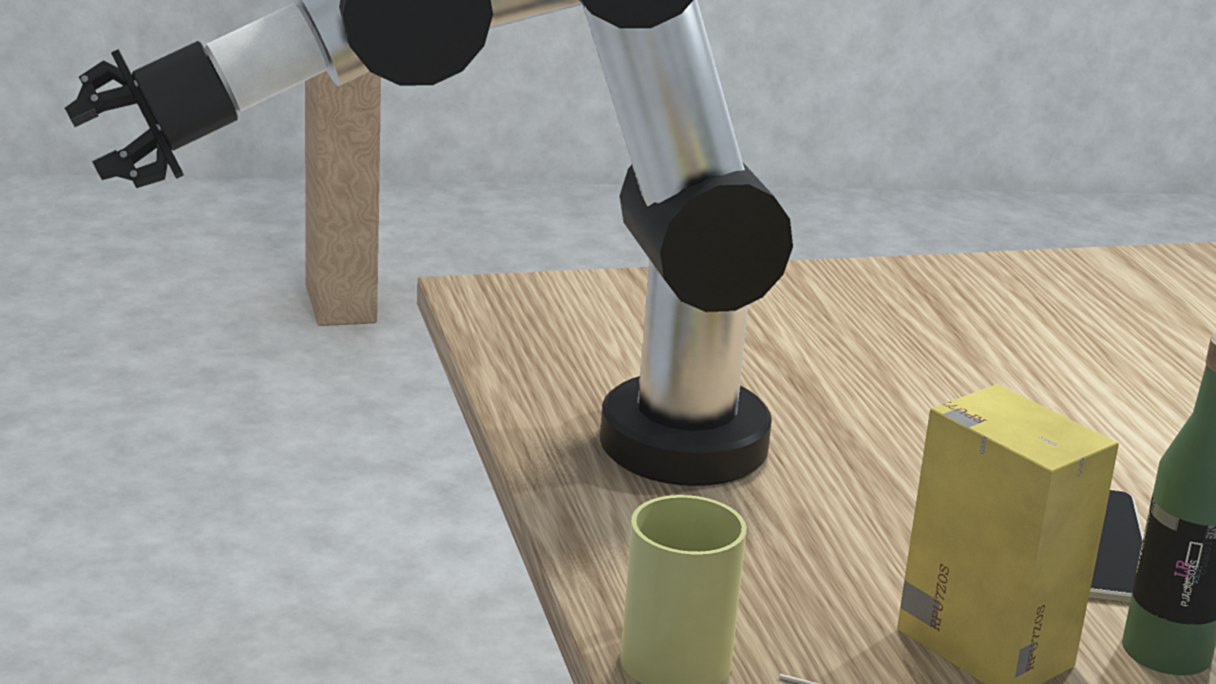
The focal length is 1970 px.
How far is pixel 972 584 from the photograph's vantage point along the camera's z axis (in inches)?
50.04

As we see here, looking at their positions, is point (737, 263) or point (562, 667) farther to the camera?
point (562, 667)

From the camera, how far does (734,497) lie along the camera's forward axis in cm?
148.6

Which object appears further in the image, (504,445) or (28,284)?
(28,284)

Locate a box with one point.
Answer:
(1005,536)

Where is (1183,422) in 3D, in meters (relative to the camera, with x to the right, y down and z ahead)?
(0.482, 0.067, 1.650)

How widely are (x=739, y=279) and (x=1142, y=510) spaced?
36.5 cm

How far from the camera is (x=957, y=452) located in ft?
4.12

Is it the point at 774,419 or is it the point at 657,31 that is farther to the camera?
the point at 774,419

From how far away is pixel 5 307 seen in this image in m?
3.31

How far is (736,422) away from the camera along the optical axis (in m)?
1.52

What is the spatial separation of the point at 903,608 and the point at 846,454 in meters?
0.25

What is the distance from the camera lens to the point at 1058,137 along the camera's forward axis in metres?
4.09

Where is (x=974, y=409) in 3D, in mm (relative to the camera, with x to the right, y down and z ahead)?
(235, 44, 1265)

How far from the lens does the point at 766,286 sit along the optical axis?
1.45 m

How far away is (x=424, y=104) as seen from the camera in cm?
389.8

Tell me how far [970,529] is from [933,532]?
0.108ft

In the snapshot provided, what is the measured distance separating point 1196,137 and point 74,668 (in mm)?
2693
